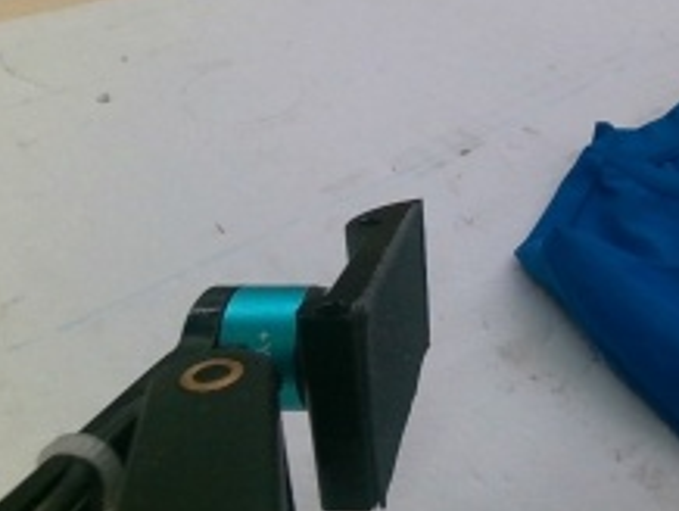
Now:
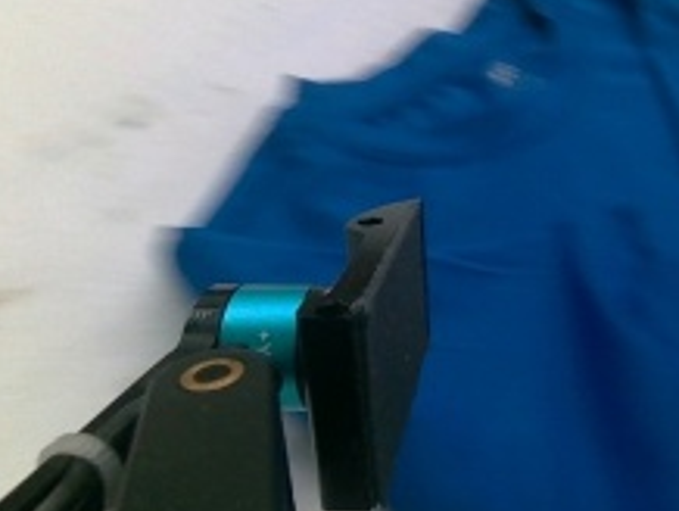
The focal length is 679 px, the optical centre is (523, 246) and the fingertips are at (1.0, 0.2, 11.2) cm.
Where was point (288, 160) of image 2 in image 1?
[598, 189]
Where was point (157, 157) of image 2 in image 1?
[486, 179]
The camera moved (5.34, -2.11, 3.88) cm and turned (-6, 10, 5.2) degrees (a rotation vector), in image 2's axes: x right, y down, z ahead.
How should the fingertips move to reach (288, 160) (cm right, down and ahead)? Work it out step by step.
In image 1: (598, 189)
Lens distortion: small
Without the rotation = (598, 189) rotated by (6, -10, -5.2) degrees = (471, 115)
Disparity in x = 471 − 288 = 183 px
Pixels from centre = 471 − 523 = -52 px
Depth = (focal length × move right − pixels from centre × move ahead) ÷ disparity = (679 × 5.34 − (-52) × 3.88) ÷ 183 = (3625.86 − (-201.76)) ÷ 183 = 3827.62 ÷ 183 = 20.9 cm
Right of the camera = (x − centre x) × depth ÷ focal length = (288 − 523) × 20.9 ÷ 679 = -7.2 cm
Down from the camera = (y − centre y) × depth ÷ focal length = (160 − 246) × 20.9 ÷ 679 = -2.6 cm
From the fingertips = (right, down, depth) − fingertips = (-7.2, -2.6, 20.9) − (1.0, 0.2, 11.2) = (-8.2, -2.8, 9.7) cm
Would the fingertips close on that exact spot? no
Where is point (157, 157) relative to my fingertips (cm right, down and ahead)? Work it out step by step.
In image 1: (486, 179)
Lens distortion: small
Without the rotation = (486, 179) rotated by (6, -10, -5.2) degrees = (354, 113)
Disparity in x = 354 − 157 = 197 px
Pixels from centre = 354 − 523 = -169 px
Depth = (focal length × move right − pixels from centre × move ahead) ÷ disparity = (679 × 5.34 − (-169) × 3.88) ÷ 197 = (3625.86 − (-655.72)) ÷ 197 = 4281.58 ÷ 197 = 21.7 cm
Right of the camera ≈ -11.8 cm
Down from the camera ≈ -2.9 cm
From the fingertips = (right, down, depth) − fingertips = (-11.8, -2.9, 21.7) − (1.0, 0.2, 11.2) = (-12.8, -3.1, 10.5) cm
Would the fingertips close on that exact spot? no
